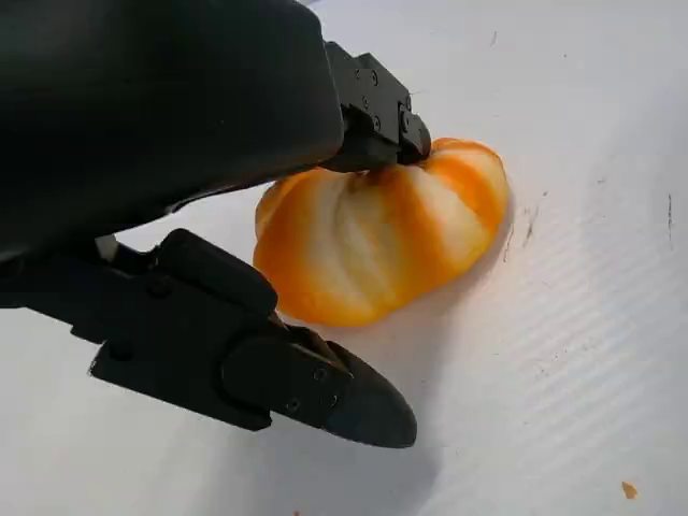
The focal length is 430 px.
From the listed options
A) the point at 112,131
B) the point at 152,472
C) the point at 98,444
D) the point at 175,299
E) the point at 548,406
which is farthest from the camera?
the point at 98,444

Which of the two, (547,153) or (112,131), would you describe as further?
(547,153)

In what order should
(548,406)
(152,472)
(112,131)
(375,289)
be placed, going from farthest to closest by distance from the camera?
(152,472)
(375,289)
(548,406)
(112,131)

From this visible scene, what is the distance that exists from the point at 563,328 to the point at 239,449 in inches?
5.04

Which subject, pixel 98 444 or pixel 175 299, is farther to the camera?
pixel 98 444

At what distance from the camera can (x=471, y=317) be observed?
16.0 cm

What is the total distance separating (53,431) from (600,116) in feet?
1.030

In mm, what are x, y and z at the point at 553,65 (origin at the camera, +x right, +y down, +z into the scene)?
(117, -112, 241)

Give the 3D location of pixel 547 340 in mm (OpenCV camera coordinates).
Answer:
(67, 27, 143)

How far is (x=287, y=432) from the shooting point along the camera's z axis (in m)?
0.160

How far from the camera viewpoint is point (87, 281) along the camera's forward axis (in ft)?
0.240

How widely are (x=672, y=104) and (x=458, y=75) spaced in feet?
0.404

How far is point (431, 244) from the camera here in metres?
0.146

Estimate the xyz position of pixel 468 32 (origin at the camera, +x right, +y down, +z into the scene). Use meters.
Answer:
(0.085, -0.164, 0.302)

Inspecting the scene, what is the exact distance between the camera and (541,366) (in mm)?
138

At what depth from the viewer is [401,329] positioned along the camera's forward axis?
0.169 metres

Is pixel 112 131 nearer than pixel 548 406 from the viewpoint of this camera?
Yes

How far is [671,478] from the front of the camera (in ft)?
0.354

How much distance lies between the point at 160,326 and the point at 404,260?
89 millimetres

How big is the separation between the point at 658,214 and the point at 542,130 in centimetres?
7.4

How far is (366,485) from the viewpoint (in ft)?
0.449

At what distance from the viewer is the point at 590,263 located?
15.4 centimetres
